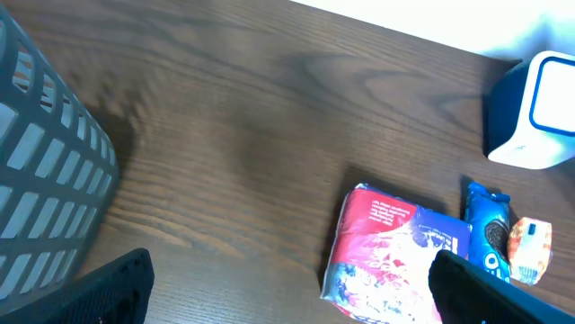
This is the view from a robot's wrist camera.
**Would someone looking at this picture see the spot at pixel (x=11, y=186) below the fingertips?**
No.

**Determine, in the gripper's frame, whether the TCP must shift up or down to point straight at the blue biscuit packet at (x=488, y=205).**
The gripper should go down.

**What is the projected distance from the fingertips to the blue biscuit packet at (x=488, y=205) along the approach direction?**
That'd be 210 millimetres.

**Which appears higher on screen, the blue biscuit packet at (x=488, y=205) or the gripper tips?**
In the picture, the blue biscuit packet at (x=488, y=205) appears higher than the gripper tips.

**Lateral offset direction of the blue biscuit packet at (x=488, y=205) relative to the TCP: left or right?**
Right, as far as I can tell.

